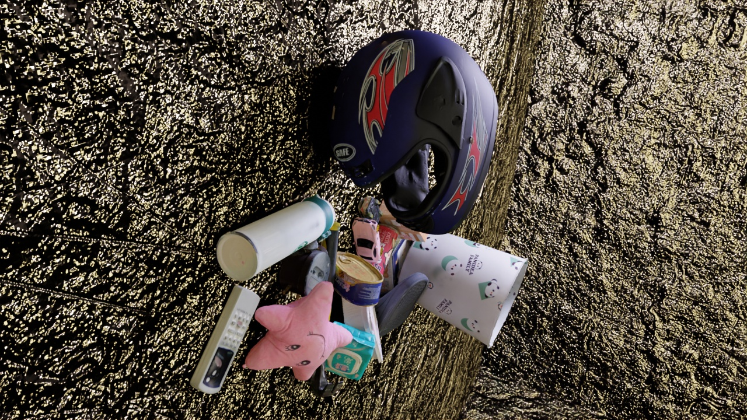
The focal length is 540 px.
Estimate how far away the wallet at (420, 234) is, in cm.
131.9
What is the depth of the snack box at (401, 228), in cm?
121.1
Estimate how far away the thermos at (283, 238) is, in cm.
78.3
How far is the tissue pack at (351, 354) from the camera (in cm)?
104.5
